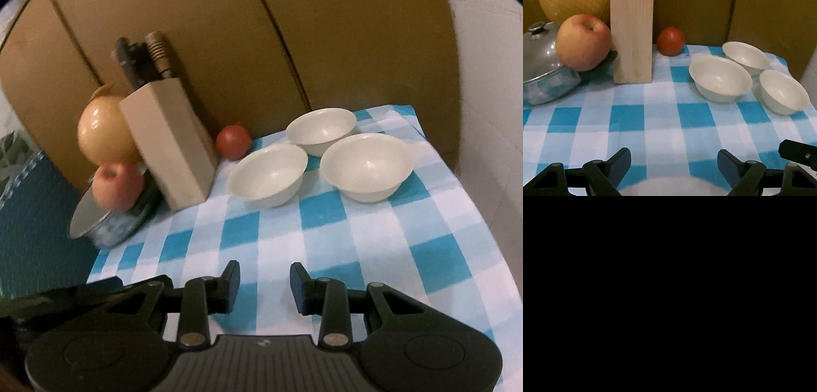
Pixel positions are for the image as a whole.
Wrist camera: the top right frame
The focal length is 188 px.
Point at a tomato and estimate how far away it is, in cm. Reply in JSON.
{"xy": [671, 41], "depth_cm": 39.4}
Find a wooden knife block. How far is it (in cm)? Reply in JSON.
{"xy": [632, 23], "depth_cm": 27.8}
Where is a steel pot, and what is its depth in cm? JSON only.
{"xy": [534, 72], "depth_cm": 30.3}
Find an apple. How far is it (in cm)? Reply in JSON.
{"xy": [584, 41], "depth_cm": 19.9}
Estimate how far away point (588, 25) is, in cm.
20.8
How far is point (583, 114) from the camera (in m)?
0.284
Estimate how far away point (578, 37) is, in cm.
19.4
